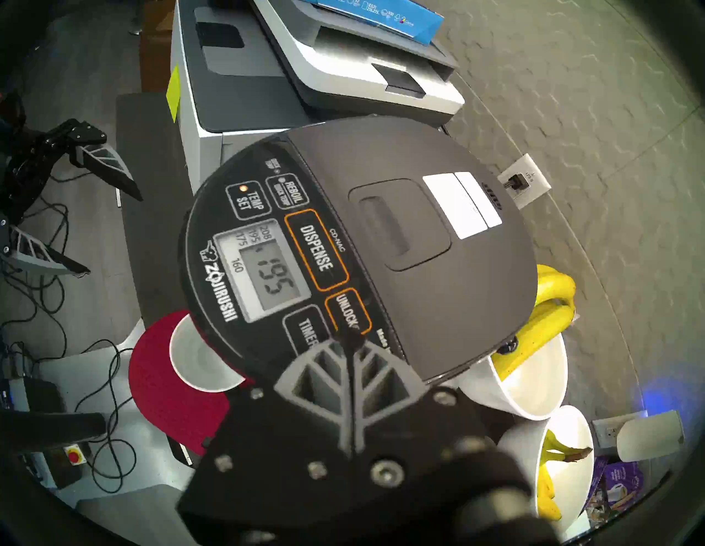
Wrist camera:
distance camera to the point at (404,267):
152 millimetres.
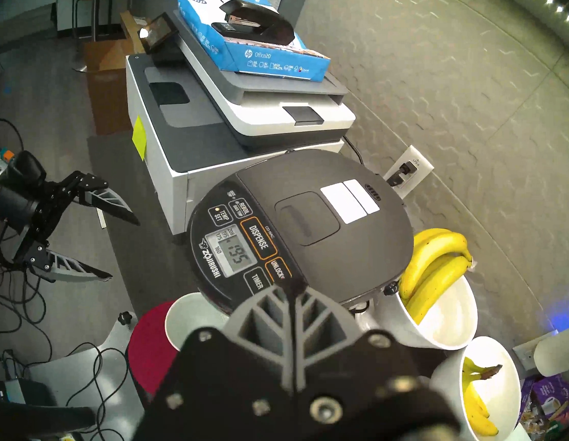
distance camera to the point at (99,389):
856 millimetres.
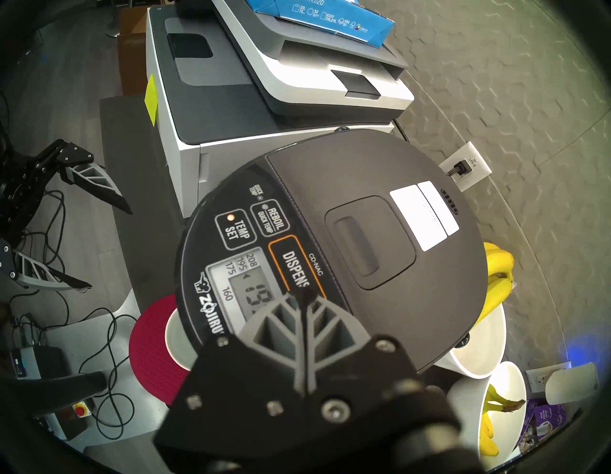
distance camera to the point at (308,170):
166 millimetres.
